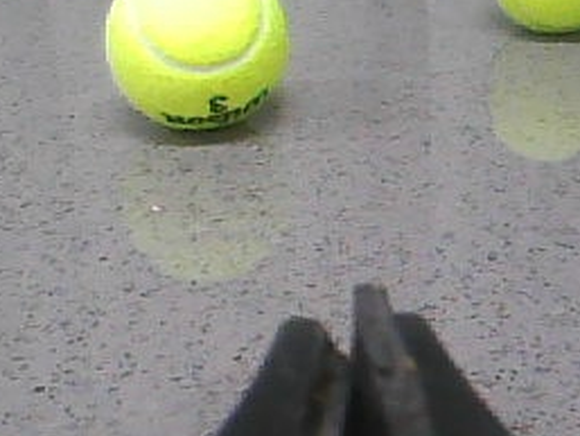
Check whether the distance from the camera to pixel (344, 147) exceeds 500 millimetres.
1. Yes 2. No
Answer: 2
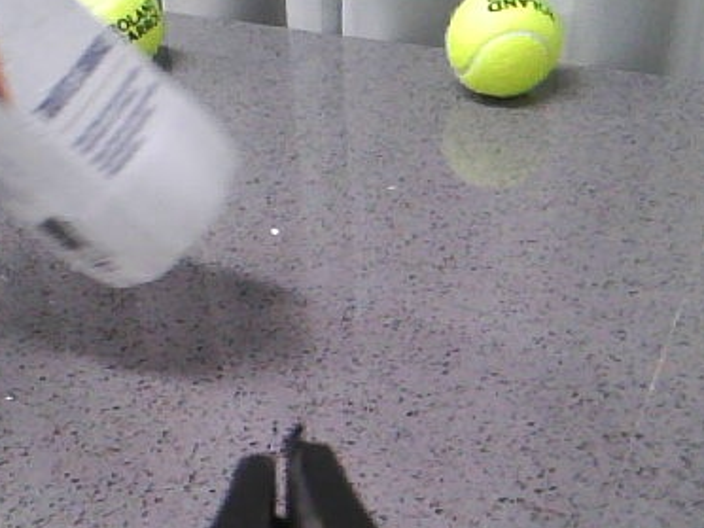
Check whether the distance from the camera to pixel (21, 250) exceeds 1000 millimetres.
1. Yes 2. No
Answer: 2
